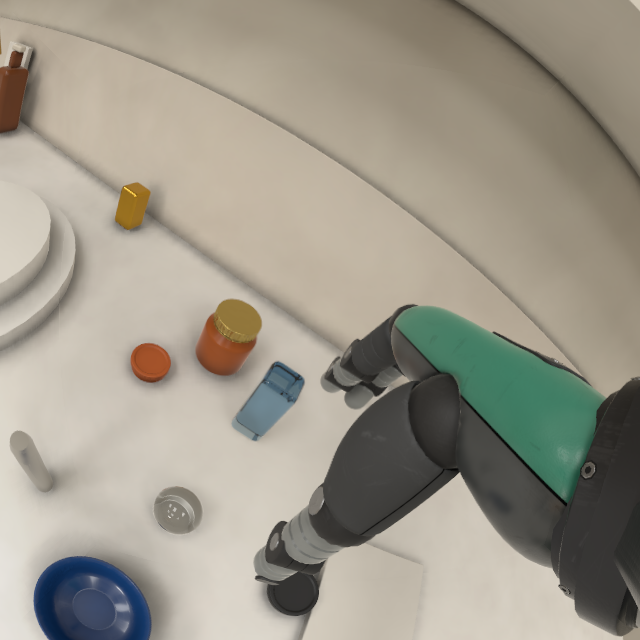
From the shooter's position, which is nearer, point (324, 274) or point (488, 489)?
point (488, 489)

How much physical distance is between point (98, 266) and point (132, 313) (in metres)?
0.126

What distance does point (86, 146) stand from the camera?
61.8cm

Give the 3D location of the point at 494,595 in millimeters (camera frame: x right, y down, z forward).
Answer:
(346, 546, 432)

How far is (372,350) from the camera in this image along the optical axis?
0.585ft

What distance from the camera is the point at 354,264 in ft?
2.008

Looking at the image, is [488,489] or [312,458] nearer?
[488,489]

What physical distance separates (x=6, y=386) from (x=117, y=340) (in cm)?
18.8

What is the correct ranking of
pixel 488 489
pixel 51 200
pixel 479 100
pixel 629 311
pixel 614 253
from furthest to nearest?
1. pixel 51 200
2. pixel 629 311
3. pixel 614 253
4. pixel 479 100
5. pixel 488 489

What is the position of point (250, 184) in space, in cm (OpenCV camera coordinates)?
(-13.1, -25.6, 58.3)

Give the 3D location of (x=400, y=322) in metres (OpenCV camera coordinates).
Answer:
(0.036, 0.001, 0.145)

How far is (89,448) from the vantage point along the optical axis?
1.027 ft

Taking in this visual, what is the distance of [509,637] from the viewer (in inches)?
14.20

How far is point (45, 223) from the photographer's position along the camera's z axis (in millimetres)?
398

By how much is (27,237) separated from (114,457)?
35.8cm

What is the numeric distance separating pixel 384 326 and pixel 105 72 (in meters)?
0.860

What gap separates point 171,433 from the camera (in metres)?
0.394

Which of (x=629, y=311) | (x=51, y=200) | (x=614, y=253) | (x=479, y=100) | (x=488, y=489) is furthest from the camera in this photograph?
(x=51, y=200)

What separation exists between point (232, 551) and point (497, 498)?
15.13 inches

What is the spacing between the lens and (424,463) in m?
0.086

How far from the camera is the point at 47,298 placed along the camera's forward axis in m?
0.369

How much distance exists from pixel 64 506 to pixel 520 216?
779mm
